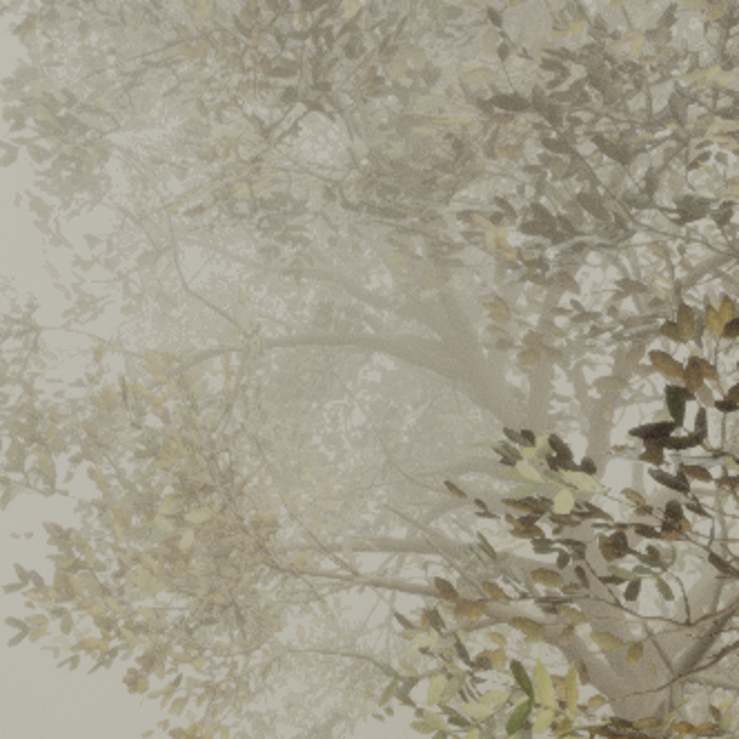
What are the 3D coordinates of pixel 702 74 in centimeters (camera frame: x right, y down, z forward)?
(189, -169, 402)

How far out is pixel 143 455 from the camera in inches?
226

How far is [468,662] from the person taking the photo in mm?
3871

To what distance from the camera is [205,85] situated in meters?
6.45

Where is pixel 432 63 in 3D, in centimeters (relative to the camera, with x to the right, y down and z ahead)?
(75, -366, 837)

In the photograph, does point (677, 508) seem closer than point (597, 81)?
Yes

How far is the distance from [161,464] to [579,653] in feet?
14.2

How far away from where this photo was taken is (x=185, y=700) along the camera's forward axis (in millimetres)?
5843

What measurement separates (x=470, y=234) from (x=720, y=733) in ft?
15.2

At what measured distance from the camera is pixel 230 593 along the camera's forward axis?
6.15 meters

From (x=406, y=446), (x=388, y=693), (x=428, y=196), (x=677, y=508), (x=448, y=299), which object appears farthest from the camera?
(x=406, y=446)

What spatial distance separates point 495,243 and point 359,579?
10.3 feet

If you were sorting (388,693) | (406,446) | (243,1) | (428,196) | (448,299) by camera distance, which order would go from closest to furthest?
(388,693), (428,196), (243,1), (448,299), (406,446)

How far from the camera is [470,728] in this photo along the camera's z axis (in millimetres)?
3836

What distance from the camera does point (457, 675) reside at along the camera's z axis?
403cm

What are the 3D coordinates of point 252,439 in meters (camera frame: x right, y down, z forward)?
(-1.08, 0.64, 6.59)

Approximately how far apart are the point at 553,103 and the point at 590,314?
67.7 inches

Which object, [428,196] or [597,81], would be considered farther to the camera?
[428,196]

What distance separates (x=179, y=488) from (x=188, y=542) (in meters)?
0.46

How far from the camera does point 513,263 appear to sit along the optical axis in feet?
16.3

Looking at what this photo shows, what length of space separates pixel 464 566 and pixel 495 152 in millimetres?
4126

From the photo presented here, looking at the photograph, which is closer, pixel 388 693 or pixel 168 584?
pixel 388 693

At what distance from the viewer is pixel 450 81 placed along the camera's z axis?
35.9 feet
